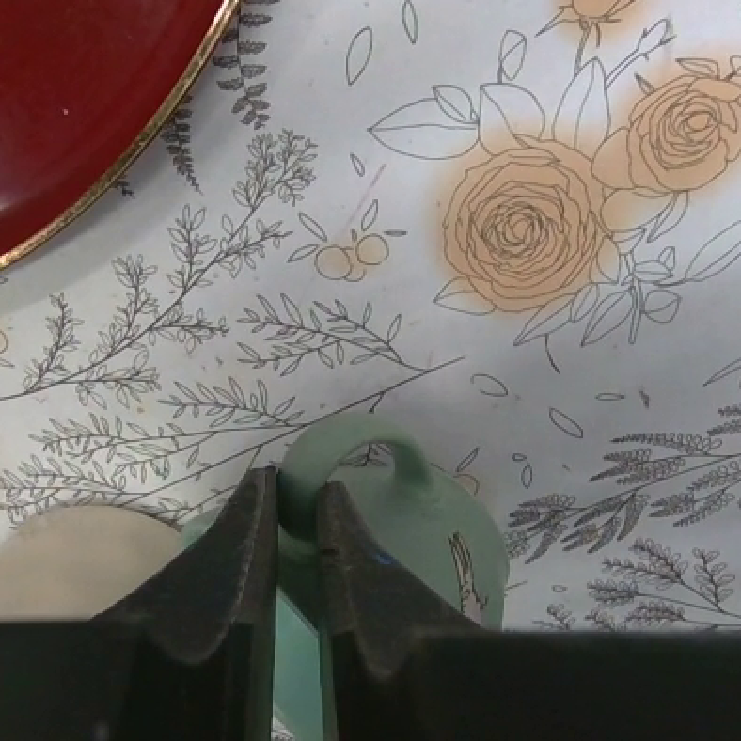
Q: quick check: the teal mug at 418,512 left or right of the tool tip
Tell me briefly.
A: Right, I think.
Q: Along the approach direction, how far is the teal mug at 418,512 past the fingertips? Tell me briefly.
A: Still 0.8 centimetres.
